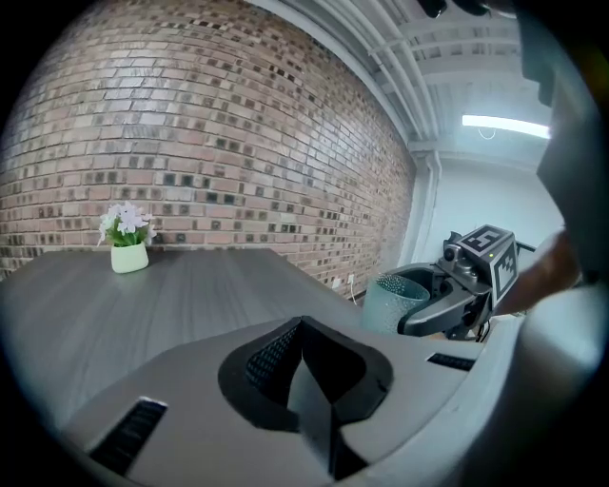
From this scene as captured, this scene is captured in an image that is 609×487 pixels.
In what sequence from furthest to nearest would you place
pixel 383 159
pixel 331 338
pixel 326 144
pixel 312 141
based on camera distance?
pixel 383 159 > pixel 326 144 > pixel 312 141 > pixel 331 338

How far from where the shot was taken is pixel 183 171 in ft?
1.452

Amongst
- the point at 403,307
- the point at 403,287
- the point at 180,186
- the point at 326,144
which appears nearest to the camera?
the point at 403,307

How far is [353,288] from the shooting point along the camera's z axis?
1611 millimetres

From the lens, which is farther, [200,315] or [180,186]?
[180,186]

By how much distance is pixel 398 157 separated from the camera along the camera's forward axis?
1608 mm

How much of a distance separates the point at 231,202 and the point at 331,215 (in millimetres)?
692

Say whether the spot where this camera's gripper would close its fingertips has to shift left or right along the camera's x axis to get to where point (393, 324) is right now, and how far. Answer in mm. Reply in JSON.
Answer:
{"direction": "right", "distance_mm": 85}

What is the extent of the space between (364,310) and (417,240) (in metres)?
2.903

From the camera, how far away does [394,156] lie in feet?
4.996

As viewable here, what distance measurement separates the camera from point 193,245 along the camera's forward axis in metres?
0.544

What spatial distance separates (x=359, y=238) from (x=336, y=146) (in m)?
0.873

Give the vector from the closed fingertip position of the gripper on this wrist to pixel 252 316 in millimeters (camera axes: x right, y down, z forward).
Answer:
(-116, 103, 164)

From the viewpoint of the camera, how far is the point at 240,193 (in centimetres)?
61.9

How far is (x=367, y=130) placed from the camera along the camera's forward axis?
1072 mm

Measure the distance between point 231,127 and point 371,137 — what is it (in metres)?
1.262

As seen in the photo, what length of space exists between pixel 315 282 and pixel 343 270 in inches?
36.74

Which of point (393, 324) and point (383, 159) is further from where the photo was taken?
point (383, 159)

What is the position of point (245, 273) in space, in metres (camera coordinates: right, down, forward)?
(-0.196, 0.104, 0.455)

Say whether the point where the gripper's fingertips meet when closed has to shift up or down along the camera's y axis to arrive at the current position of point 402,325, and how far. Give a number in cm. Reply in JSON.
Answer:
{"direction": "down", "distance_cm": 2.7}

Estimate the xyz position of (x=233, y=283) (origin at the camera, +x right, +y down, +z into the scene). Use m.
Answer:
(-0.201, 0.119, 0.379)

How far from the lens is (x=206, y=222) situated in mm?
560

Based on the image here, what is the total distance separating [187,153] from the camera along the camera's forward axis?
43.1cm

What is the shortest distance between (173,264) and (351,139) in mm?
1353

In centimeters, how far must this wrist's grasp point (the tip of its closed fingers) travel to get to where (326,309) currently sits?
26.3

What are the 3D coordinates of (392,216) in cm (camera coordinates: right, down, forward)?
(127.4, -37.7, 186.0)

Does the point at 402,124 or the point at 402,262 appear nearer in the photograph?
the point at 402,124
